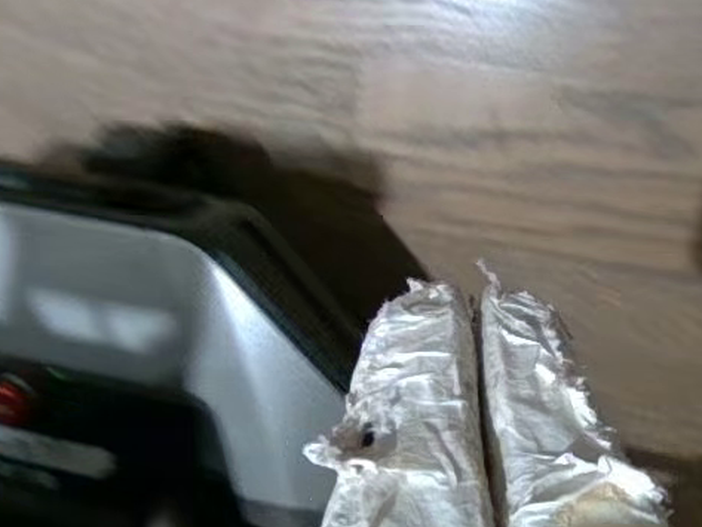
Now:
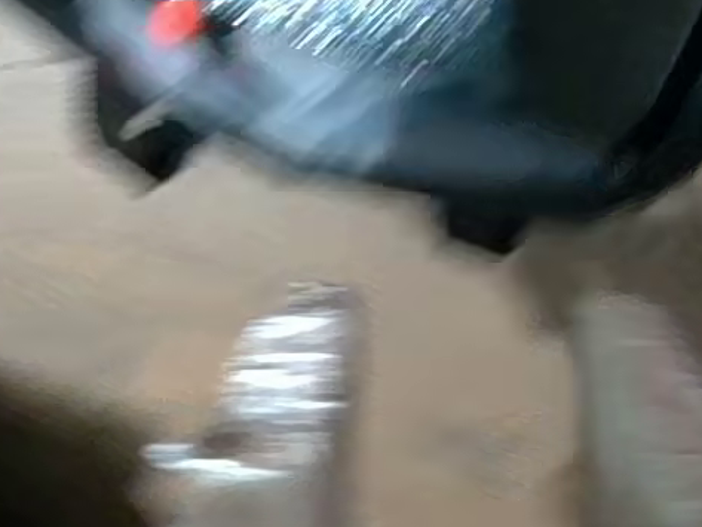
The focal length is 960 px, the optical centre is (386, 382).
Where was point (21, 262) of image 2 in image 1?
[262, 38]
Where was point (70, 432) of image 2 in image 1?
[318, 180]
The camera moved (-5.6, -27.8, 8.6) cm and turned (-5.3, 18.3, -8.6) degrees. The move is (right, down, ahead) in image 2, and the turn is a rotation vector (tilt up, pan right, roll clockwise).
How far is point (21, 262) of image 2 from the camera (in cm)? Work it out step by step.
In image 1: (262, 38)
Lens distortion: small
Without the rotation = (262, 38) rotated by (5.3, -18.3, 8.6) degrees = (-16, -146)
Disparity in y = -146 − 262 = -408 px
Pixels from centre = -146 − 382 = -528 px
Depth = (focal length × move down − pixels from centre × move ahead) / disparity = (960 × (-27.8) − (-528) × 8.6) / (-408) = (-26688 − (-4540.8)) / (-408) = -22147.2 / (-408) = 54.3 cm
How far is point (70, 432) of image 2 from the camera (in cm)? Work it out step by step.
In image 1: (318, 180)
Lens distortion: small
Without the rotation = (318, 180) rotated by (5.3, -18.3, 8.6) degrees = (29, 33)
Disparity in y = 33 − 432 = -399 px
Pixels from centre = 33 − 382 = -349 px
Depth = (focal length × move down − pixels from centre × move ahead) / disparity = (960 × (-27.8) − (-349) × 8.6) / (-399) = (-26688 − (-3001.4)) / (-399) = -23686.6 / (-399) = 59.4 cm
